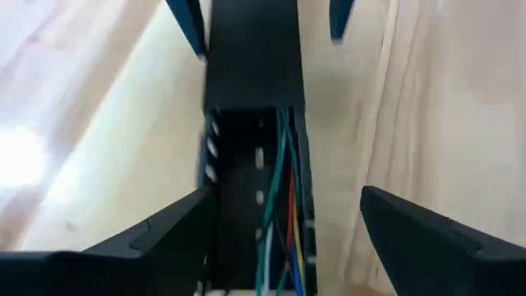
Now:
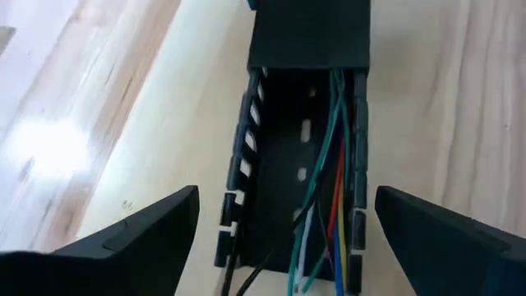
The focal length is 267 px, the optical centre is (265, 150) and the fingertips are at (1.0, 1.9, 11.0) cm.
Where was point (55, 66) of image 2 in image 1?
[12, 79]
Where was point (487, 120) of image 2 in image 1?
[395, 159]
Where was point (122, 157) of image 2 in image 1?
[74, 174]
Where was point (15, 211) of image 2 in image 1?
out of view
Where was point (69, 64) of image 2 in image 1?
[24, 82]
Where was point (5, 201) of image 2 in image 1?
out of view
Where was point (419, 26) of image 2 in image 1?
[346, 72]
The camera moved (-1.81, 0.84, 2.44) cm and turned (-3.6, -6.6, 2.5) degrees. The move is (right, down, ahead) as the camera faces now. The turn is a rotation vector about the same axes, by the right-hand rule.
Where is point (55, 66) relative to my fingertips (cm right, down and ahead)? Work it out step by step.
Match in image 1: (12, 79)
Lens distortion: small, but there's too little parallax to triangulate reliably
Depth by eye ≈ 23.7 cm
Right of the camera ≈ -18.9 cm
Down from the camera ≈ -7.6 cm
Offset = (right, down, depth) - fingertips = (-18.9, -7.6, 23.7) - (1.0, 1.9, 11.0) = (-19.9, -9.5, 12.7) cm
Would the fingertips close on that exact spot? no
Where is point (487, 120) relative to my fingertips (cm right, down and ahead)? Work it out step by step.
Match in image 1: (395, 159)
Lens distortion: small
Corrected for the turn = (395, 159) rotated by (3.6, 6.6, -2.5) degrees = (435, 135)
Parallax in x = 435 - 487 = -52 px
Pixels from centre = 435 - 265 = 170 px
Depth = (focal length * move right - pixels from centre * move ahead) / parallax = (267 * (-1.81) - 170 * 2.44) / (-52) = (-483.27 - 414.8) / (-52) = -898.07 / (-52) = 17.3 cm
Right of the camera ≈ 14.6 cm
Down from the camera ≈ -2.0 cm
Offset = (right, down, depth) - fingertips = (14.6, -2.0, 17.3) - (1.0, 1.9, 11.0) = (13.6, -3.9, 6.3) cm
Would the fingertips close on that exact spot? no
